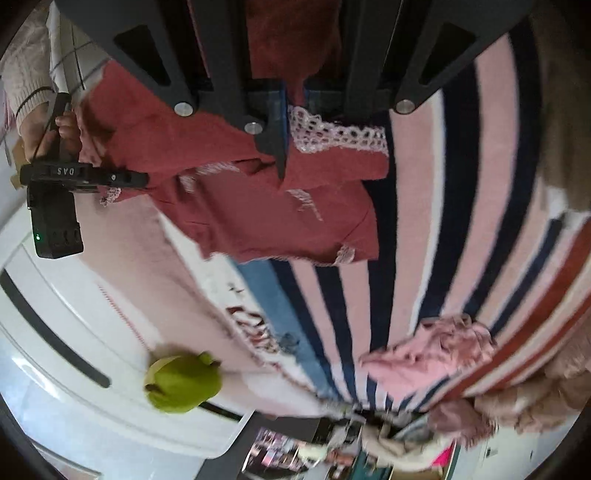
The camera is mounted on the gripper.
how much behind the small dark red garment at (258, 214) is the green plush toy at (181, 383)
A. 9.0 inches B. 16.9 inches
A

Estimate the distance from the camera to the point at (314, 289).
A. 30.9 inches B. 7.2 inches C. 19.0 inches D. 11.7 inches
D

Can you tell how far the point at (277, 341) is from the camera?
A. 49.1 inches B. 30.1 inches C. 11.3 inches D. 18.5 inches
D

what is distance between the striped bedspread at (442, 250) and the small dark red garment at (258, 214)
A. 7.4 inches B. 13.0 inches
A

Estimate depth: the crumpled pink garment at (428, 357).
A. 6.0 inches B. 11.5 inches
B

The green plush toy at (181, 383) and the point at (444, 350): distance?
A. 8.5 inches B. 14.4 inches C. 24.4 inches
C

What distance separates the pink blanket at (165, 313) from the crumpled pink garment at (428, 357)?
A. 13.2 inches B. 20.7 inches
B

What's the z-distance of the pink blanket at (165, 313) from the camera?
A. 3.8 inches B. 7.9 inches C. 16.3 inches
C

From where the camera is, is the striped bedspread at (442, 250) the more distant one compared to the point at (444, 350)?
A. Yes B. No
B

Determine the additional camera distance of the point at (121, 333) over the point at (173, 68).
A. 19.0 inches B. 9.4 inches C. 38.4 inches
A

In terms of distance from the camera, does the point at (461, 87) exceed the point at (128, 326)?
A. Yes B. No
B

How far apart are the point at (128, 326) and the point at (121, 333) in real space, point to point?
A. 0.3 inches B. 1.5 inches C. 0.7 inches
B

